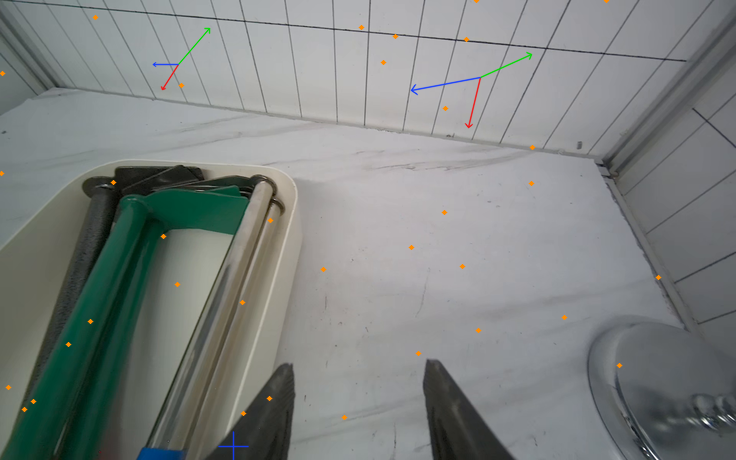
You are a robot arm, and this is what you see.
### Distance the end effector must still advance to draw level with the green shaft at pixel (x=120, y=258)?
15.1 centimeters

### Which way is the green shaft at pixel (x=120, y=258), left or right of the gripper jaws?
left

